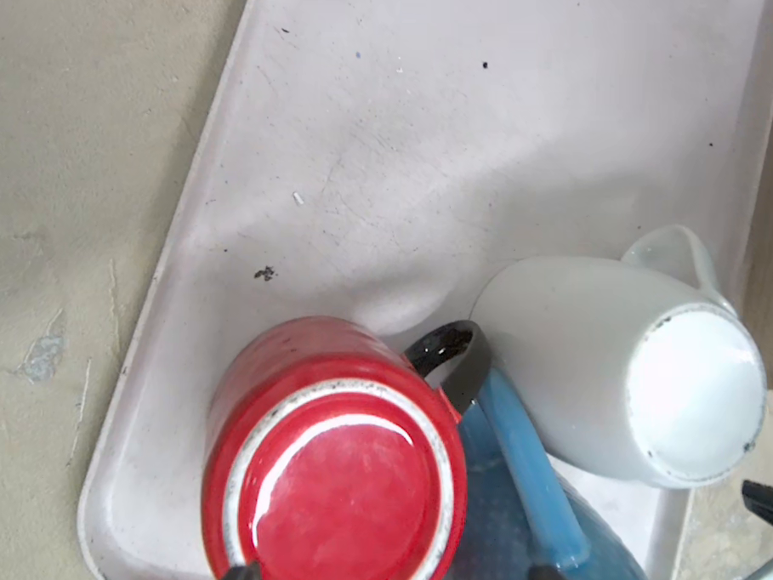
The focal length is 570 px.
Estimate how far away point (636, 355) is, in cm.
17.6
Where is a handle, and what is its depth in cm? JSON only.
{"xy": [554, 525], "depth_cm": 18.4}
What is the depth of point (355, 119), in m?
0.265
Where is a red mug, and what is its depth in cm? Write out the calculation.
Pixel: (333, 494)
Endpoints: (209, 456), (465, 497)
Size in pixels = √((465 - 209)² + (497 - 456)²) = 259 px
Physical size ≈ 7.9 cm
Depth = focal length × physical size / size in pixels = 570 × 7.9 / 259 = 17.4 cm
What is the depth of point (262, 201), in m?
0.253
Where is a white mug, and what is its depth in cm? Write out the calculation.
Pixel: (628, 355)
Endpoints: (531, 414), (734, 311)
Size in pixels = √((734 - 531)² + (414 - 311)²) = 228 px
Physical size ≈ 7.6 cm
Depth = focal length × physical size / size in pixels = 570 × 7.6 / 228 = 19.0 cm
